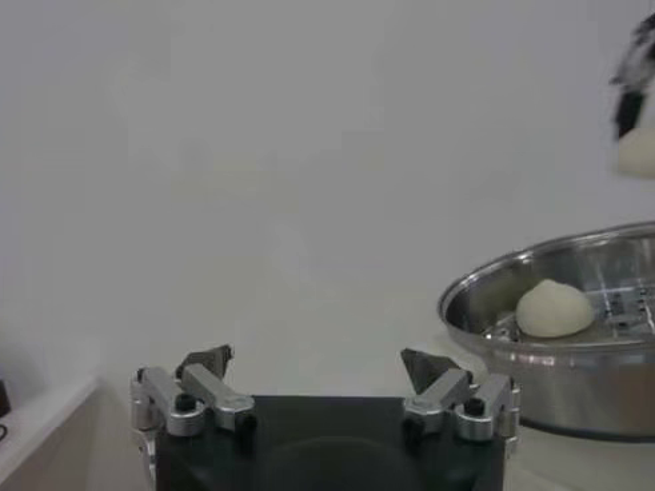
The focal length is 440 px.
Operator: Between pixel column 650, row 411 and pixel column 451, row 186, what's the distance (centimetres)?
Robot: 42.1 centimetres.
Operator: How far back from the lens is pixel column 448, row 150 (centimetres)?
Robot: 66.3 centimetres.
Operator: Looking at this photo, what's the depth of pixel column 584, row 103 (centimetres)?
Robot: 65.9 centimetres.
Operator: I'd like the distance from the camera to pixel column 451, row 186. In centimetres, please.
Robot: 67.0 centimetres.
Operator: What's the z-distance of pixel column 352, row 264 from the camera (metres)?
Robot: 0.682 metres.
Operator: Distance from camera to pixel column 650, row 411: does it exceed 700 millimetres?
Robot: No.
